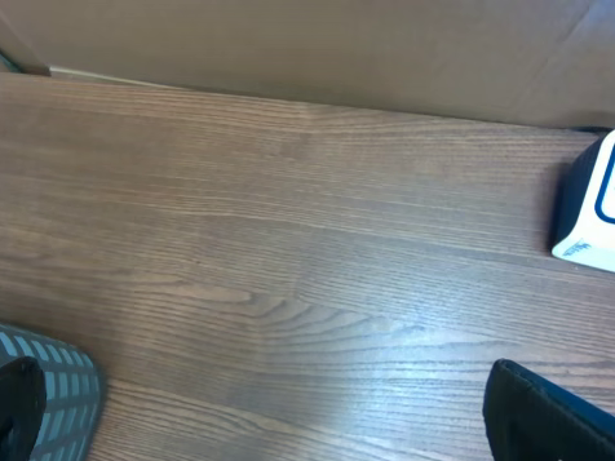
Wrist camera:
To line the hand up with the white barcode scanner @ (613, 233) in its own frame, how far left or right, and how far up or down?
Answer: You'd move 330 millimeters right and 98 millimeters down.
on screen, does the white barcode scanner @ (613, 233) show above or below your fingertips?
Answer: The white barcode scanner @ (613, 233) appears above the fingertips in the picture.
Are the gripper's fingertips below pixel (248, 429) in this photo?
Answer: No.
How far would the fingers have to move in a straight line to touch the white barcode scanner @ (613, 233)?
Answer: I estimate 444 millimeters.
